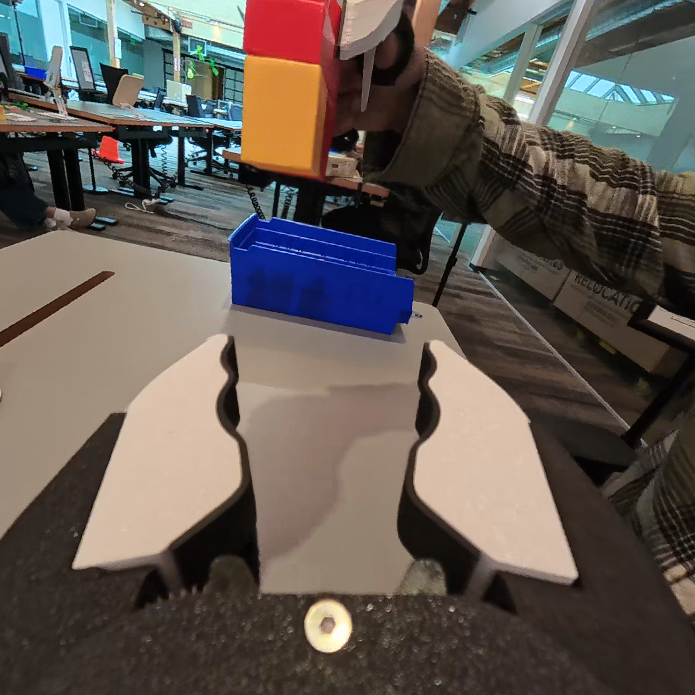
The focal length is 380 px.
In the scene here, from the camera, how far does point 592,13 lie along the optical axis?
3.327m

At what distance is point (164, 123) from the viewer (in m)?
3.199

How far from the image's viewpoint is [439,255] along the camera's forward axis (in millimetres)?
4609

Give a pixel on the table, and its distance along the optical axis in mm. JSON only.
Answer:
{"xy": [126, 306], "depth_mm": 515}

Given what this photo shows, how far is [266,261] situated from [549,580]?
0.545 m

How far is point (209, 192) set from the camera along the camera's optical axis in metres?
4.915

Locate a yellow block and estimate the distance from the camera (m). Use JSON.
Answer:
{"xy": [281, 112], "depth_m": 0.158}

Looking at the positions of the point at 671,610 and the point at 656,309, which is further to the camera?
the point at 656,309

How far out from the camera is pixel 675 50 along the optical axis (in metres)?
2.942

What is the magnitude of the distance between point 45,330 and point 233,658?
513 mm

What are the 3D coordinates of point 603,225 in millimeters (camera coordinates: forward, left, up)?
(385, -248, 117)

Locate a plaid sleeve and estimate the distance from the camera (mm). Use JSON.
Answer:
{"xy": [563, 190], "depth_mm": 379}

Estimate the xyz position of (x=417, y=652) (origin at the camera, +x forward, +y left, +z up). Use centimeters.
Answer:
(4.6, -0.9, -3.8)

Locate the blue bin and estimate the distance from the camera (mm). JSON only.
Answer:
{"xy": [310, 287], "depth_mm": 581}

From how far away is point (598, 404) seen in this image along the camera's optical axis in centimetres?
223.4

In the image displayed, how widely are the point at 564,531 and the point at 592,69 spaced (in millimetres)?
4809

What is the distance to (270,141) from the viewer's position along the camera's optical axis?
162 mm

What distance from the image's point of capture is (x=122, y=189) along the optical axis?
13.152 feet

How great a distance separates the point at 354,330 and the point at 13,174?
3296mm
